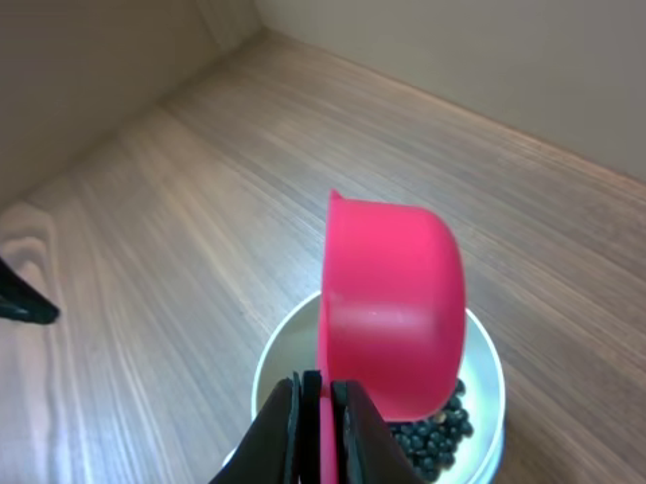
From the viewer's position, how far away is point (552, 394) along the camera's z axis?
13.53 inches

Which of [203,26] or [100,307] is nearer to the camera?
[100,307]

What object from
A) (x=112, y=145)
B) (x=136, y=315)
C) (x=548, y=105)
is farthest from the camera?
(x=112, y=145)

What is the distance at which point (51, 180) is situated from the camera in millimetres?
817

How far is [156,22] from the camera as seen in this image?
0.793 m

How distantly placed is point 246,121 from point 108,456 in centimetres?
51.2

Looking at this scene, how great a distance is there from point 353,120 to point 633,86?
0.346 m

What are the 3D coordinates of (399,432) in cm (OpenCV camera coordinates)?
(5.4, 13.5, 31.0)

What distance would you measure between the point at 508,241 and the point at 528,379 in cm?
14.1

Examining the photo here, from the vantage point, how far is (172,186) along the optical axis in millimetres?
680

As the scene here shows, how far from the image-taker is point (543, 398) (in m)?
0.344

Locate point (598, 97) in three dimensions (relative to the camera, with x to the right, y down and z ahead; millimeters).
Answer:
(259, -136, 407)

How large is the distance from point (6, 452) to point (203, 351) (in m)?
0.252

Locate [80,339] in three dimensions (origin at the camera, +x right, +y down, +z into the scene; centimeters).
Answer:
(-30.7, 12.3, 54.7)

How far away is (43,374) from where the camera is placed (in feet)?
1.745

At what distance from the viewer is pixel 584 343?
14.10 inches

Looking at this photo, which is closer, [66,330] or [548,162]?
[548,162]

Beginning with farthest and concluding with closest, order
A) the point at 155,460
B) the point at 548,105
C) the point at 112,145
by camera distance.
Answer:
the point at 112,145 → the point at 548,105 → the point at 155,460

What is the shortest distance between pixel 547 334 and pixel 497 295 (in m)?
0.054

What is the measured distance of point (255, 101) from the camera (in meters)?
0.751

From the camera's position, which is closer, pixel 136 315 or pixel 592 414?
pixel 592 414

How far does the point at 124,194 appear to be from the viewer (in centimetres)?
71.1

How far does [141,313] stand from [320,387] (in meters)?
0.505
